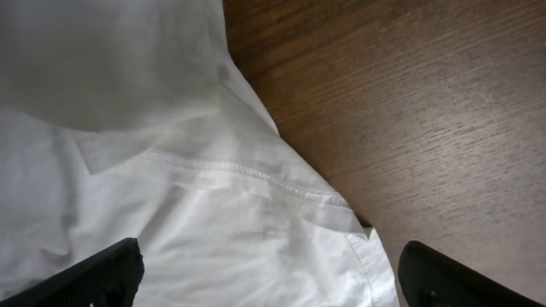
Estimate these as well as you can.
How far apart are the fingertips and the white cloth located at (192,182)? Answer in inches.
The gap is 3.7 inches.
